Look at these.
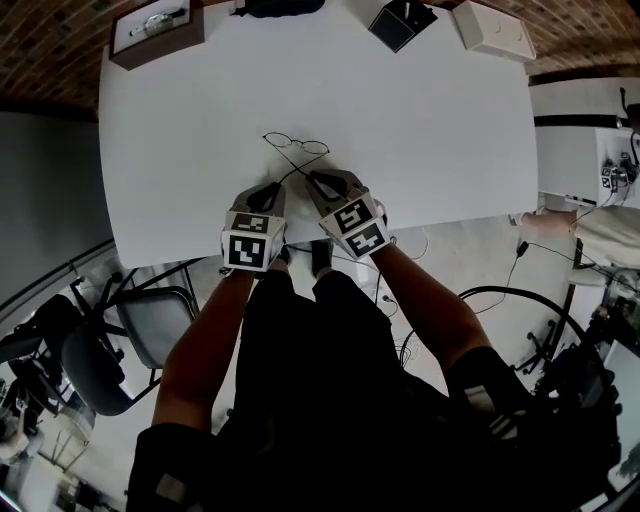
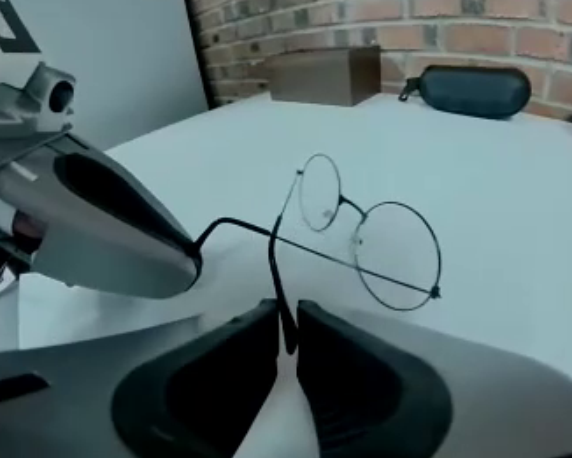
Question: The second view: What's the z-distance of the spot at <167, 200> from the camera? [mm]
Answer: 269 mm

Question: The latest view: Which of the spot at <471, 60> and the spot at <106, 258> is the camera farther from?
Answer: The spot at <471, 60>

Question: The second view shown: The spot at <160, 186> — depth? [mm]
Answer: 295 mm

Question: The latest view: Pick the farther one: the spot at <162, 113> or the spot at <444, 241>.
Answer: The spot at <162, 113>

